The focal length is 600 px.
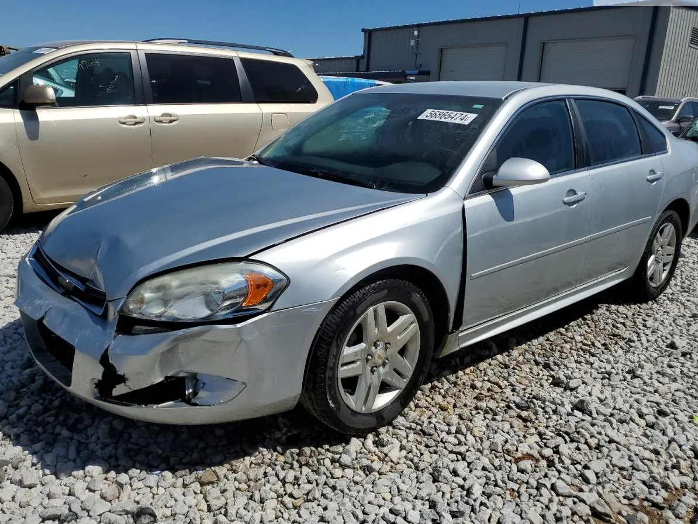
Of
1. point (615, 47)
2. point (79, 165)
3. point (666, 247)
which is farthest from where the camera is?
point (615, 47)

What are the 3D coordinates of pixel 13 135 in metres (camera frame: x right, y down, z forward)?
(-2.80, -1.05, 5.07)

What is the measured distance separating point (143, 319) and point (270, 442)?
0.84 m

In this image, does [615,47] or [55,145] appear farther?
[615,47]

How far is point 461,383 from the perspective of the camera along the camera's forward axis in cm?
325

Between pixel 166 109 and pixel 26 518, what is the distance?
4357mm

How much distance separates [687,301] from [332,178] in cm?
329

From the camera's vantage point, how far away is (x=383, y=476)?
2485mm

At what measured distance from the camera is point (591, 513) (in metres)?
2.36

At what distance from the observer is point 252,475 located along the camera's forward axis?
8.01 feet

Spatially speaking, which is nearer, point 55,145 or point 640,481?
point 640,481

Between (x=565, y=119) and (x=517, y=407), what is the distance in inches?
67.1

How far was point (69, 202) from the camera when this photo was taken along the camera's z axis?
17.9 ft

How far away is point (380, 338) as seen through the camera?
2.59 metres

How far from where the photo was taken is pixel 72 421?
2.69 m

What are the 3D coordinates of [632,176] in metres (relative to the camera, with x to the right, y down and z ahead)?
(1.83, -0.55, 3.86)

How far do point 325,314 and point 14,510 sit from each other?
1316 millimetres

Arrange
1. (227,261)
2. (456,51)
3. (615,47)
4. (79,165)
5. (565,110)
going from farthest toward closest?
(456,51) > (615,47) > (79,165) > (565,110) > (227,261)

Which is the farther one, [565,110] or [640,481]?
[565,110]

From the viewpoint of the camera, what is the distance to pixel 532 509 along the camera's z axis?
2.34m

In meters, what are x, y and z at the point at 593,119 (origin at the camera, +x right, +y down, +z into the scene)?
(1.53, -0.89, 3.75)

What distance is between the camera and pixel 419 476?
2495mm

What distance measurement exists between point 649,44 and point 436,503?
2350 cm
